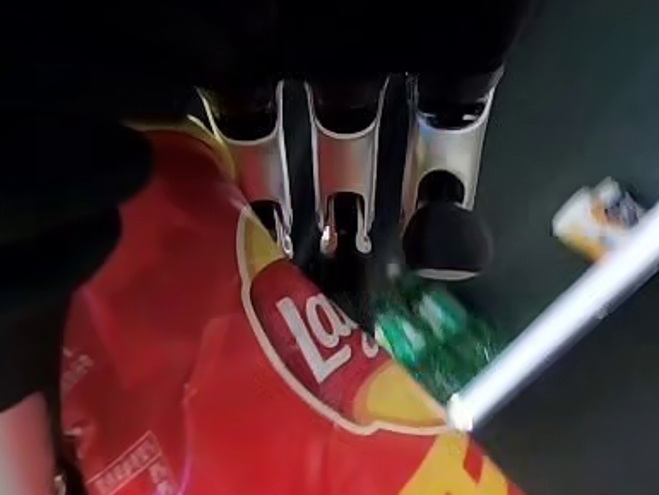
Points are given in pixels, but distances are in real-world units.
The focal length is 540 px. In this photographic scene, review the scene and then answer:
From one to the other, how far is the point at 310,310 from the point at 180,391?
1.05 inches

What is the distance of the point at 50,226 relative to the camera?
6.2 centimetres

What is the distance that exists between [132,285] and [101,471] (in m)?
0.032

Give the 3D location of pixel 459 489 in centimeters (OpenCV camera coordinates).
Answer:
(2.2, 4.0, 8.7)

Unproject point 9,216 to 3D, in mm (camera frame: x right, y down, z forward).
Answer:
(-34, -3, 58)

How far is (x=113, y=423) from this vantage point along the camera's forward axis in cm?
9.0

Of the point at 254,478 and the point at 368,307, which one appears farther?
the point at 368,307

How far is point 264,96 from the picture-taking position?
0.374ft

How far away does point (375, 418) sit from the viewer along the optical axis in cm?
8.9

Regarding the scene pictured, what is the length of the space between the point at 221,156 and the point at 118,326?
0.147ft

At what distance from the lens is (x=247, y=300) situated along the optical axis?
9.2 cm

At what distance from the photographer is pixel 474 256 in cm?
11.2

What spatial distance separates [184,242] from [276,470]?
1.68 inches

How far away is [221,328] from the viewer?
0.091 meters

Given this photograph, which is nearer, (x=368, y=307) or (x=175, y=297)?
(x=175, y=297)

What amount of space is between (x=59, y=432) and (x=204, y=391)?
0.075ft

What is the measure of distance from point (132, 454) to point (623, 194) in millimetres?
522

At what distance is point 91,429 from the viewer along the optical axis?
0.297ft

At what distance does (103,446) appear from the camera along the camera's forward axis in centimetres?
9.0

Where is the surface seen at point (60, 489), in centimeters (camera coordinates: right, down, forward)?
(-4.3, 3.9, 8.6)

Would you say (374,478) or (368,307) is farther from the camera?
(368,307)
